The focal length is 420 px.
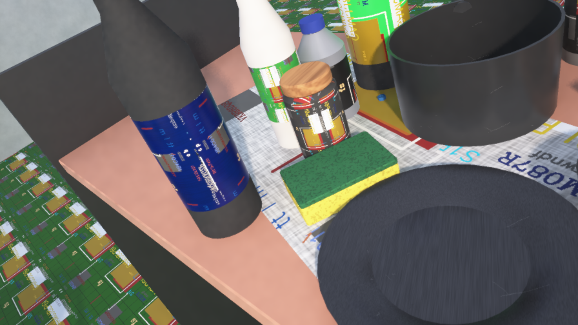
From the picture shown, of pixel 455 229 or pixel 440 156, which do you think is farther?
pixel 440 156

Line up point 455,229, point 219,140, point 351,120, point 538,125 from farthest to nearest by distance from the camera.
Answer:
point 351,120 > point 538,125 > point 219,140 > point 455,229

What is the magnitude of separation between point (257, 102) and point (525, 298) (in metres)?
0.487

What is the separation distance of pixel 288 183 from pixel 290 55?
0.494 ft

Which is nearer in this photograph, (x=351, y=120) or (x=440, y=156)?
(x=440, y=156)

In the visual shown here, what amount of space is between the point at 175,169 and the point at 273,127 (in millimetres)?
174

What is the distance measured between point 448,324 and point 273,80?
0.309m

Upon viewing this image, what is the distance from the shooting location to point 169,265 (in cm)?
96.3

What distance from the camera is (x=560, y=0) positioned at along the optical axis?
7.546 feet

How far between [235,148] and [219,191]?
0.046 m

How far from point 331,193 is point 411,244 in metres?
0.089

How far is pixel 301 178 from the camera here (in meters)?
0.431

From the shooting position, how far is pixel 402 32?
1.645 ft

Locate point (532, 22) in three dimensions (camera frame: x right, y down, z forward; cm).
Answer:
(26.9, -15.5, 46.3)

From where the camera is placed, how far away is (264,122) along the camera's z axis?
619mm

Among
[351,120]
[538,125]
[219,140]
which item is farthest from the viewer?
[351,120]

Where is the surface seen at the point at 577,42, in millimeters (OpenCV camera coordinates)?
(325, -135, 474)

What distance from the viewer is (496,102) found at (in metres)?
0.397

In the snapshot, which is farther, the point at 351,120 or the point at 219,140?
the point at 351,120

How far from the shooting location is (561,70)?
491 millimetres

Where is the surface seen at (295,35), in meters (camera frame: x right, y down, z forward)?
(0.013, -0.269, 0.886)

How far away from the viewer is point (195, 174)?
1.289ft

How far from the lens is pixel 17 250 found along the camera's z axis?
2.000m
